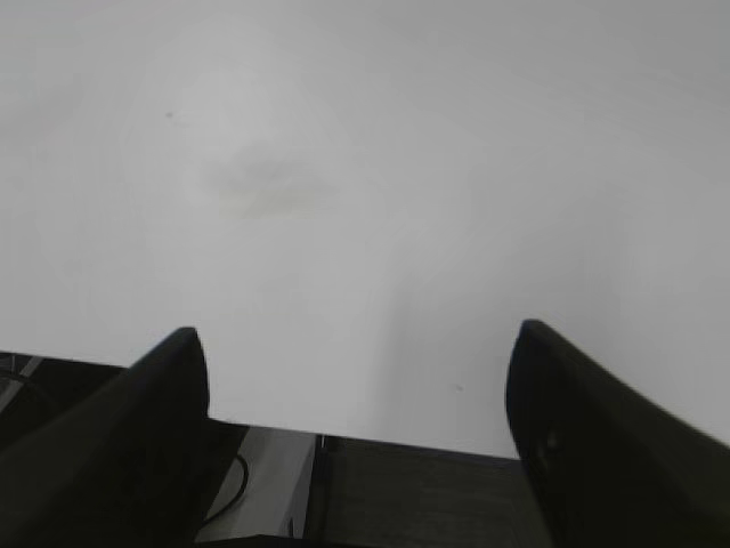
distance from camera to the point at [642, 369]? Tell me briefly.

About 26.2cm.

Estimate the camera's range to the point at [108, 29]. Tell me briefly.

Somewhere near 27.5cm.

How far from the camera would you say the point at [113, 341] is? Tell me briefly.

Maybe 26.4cm.

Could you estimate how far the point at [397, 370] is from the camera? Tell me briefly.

Around 27.0cm.

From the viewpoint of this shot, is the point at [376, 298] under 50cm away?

Yes.

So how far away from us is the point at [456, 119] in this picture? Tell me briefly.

Close to 27.0cm.

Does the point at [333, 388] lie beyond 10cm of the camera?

Yes.

